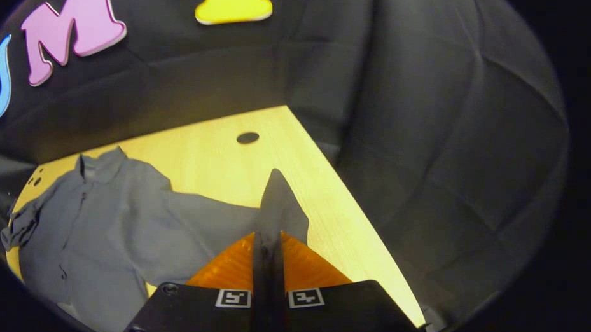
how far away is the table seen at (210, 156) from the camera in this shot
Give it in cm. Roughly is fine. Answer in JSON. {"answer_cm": 40}
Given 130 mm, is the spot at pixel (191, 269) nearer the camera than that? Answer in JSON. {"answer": false}
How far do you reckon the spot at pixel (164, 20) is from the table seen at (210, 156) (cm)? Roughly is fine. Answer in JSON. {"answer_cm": 35}
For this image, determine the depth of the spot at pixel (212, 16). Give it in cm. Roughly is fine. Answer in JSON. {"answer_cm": 27}
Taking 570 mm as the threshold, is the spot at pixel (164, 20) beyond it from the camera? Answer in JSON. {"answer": false}
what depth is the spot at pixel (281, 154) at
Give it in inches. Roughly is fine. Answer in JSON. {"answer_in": 16}
